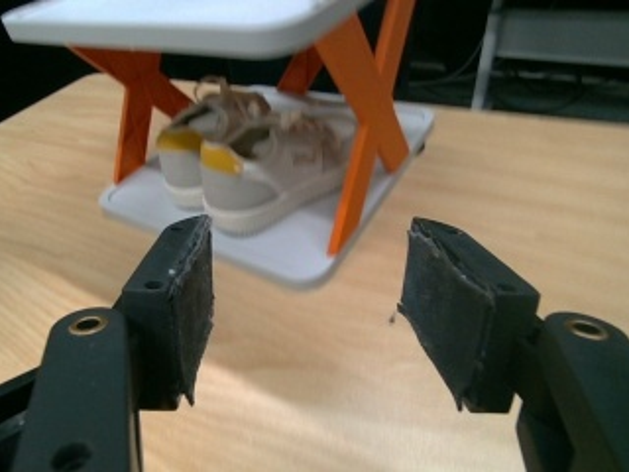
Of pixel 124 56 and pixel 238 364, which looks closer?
pixel 238 364

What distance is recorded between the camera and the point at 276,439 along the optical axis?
224mm

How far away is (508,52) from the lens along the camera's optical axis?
1.527m

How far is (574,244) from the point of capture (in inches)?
12.12

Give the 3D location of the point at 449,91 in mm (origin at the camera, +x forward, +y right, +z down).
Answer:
(1765, 535, -580)

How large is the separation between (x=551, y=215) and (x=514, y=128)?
12.6 centimetres

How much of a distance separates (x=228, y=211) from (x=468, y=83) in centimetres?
175.3

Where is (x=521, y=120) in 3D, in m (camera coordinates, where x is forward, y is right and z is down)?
(0.432, 0.199, -0.112)

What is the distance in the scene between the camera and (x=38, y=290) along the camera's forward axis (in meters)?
0.317

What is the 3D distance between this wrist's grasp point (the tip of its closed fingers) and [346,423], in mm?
149

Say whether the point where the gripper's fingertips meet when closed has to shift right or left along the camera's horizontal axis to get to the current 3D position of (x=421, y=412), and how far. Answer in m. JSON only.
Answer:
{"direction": "right", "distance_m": 0.058}

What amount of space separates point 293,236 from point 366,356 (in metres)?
0.108

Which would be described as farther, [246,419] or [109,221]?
[109,221]

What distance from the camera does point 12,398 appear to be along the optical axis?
0.061 metres

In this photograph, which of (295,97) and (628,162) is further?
(295,97)

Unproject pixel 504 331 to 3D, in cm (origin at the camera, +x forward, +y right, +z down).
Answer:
(7.5, 3.2, 1.6)

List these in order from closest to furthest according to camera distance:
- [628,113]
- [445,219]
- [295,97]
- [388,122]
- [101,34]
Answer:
[101,34] < [388,122] < [445,219] < [295,97] < [628,113]

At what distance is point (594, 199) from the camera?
340 millimetres

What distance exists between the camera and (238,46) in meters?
0.186

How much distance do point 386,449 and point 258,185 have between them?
0.606 ft

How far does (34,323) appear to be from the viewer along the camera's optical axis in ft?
0.958

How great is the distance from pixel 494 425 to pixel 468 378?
6.71 inches

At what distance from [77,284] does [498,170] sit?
1.172 ft

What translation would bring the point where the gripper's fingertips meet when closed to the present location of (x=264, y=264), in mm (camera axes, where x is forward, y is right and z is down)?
(191, -34, 14)

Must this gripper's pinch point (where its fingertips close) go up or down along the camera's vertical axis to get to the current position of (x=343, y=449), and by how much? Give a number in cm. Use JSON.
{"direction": "down", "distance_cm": 10.2}

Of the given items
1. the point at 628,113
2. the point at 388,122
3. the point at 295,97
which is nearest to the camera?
the point at 388,122

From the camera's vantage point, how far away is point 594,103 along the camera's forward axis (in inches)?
62.65
